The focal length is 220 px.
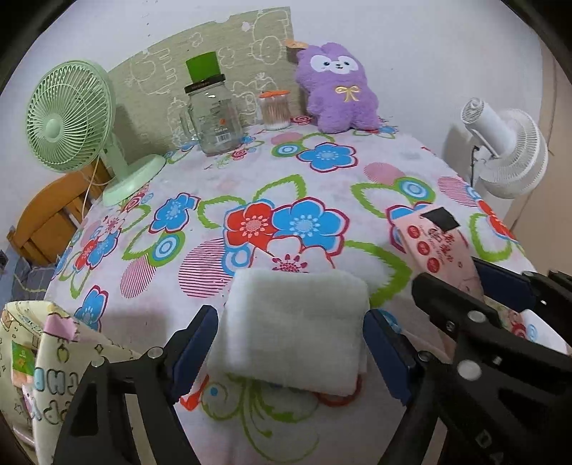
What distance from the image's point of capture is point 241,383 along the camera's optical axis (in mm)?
117

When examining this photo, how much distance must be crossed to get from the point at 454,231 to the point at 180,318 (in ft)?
0.655

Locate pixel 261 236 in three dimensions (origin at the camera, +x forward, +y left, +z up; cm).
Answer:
(19.6, 2.4, 1.2)

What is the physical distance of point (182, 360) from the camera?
7.0cm

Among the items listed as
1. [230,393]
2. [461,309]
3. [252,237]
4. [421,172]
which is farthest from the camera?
[421,172]

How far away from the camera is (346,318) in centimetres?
12.1

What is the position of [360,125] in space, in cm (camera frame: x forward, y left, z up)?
(32.7, -12.7, 21.8)

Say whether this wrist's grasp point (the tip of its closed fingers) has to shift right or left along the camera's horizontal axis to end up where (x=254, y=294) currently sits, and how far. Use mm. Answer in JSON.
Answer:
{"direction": "left", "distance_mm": 21}

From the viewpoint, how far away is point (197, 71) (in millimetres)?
239

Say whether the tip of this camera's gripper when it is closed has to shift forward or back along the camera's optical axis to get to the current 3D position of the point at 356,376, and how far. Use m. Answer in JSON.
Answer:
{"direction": "back", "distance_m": 0.026}

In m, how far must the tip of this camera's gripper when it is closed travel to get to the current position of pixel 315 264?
0.048

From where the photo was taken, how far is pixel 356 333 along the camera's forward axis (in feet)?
0.380

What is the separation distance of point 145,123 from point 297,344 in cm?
56.1

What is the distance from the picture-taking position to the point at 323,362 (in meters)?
0.110

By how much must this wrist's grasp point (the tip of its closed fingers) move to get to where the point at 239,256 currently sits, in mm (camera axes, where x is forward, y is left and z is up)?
(54, 41, 29)

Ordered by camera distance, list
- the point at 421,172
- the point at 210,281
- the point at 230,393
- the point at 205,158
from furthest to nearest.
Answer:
the point at 205,158 → the point at 421,172 → the point at 210,281 → the point at 230,393

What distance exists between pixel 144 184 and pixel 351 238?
1.259 ft

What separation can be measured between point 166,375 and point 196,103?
371 mm

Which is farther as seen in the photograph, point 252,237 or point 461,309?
point 252,237

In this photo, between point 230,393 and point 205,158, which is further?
point 205,158

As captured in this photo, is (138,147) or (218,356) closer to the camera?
(218,356)

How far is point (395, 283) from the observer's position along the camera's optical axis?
5.69 inches

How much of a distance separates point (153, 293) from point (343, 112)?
37.1cm

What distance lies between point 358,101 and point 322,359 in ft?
1.243

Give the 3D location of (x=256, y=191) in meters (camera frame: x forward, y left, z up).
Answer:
(0.246, 0.036, 0.068)

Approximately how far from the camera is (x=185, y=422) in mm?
99

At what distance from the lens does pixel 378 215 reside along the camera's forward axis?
0.191 meters
